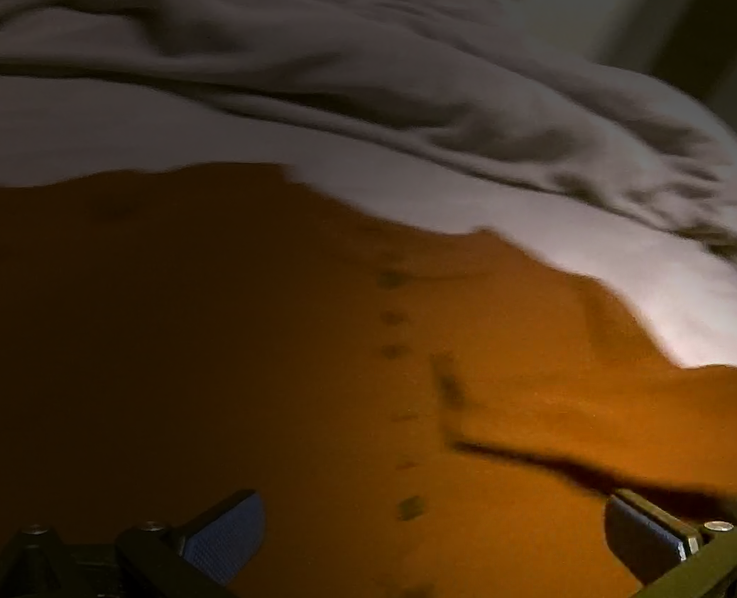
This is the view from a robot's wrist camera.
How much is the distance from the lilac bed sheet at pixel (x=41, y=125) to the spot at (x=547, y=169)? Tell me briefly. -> Around 554 mm, point to point.
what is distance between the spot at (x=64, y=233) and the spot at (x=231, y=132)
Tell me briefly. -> I'd say 224 mm.
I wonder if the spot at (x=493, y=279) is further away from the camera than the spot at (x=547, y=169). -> No
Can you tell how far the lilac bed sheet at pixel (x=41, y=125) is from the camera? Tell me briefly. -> I'd say 391 mm.
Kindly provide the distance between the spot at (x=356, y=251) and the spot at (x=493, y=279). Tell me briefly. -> Roughly 109 mm.
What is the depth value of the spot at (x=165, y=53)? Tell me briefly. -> 496 mm, roughly.
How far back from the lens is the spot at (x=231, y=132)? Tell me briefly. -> Around 477 mm.
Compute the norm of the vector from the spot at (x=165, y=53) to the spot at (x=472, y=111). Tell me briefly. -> About 341 mm apart.
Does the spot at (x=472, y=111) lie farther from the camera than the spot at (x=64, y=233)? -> Yes
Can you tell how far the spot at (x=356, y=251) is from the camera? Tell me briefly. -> It's about 364 mm away.
